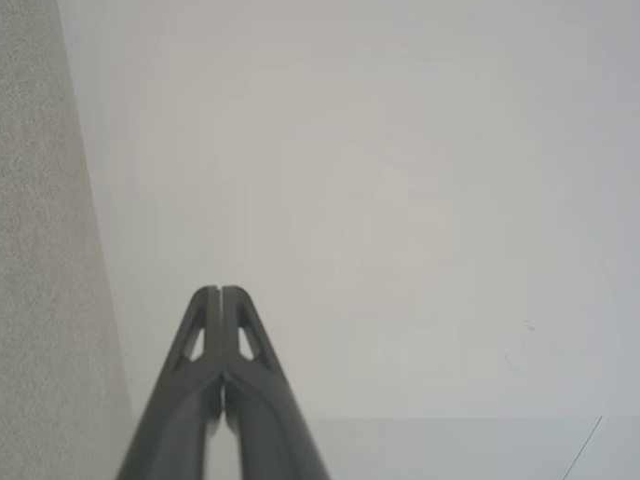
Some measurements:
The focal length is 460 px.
- the point at column 42, row 38 distance from viewpoint: 27 cm
- the point at column 70, row 229 distance from viewpoint: 31 cm
- the point at column 18, row 47 distance from viewpoint: 23 cm
- the point at column 51, row 95 distance from viewpoint: 28 cm
- the point at column 37, row 378 distance from viewpoint: 25 cm
- the point at column 76, row 325 distance from viewpoint: 32 cm
- the point at column 30, row 462 z-depth: 24 cm
- the point at column 18, row 47 to the point at column 51, row 95 dist: 5 cm
